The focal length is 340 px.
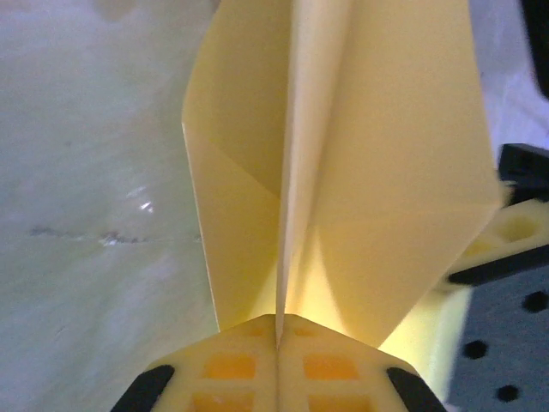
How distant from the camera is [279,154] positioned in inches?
2.97

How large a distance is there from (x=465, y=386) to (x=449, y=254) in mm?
39

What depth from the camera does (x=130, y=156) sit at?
6.0 centimetres

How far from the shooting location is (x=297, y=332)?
0.08 m

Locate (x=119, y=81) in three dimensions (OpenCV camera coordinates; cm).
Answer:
(-2.6, -2.1, 5.5)

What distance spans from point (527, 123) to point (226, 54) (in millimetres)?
385

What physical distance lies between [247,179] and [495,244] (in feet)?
0.21

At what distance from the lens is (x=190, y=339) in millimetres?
83

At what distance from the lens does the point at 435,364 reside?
83mm

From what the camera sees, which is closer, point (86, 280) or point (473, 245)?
point (86, 280)

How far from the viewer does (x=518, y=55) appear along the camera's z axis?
239 millimetres

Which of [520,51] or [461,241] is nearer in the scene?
[461,241]

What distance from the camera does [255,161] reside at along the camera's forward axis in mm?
74

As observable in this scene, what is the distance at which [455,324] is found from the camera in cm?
7.9

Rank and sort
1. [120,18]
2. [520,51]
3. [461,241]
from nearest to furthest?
[120,18] < [461,241] < [520,51]

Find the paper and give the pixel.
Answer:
[386, 172]

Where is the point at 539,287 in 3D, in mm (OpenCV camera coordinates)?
(60, 18, 75)
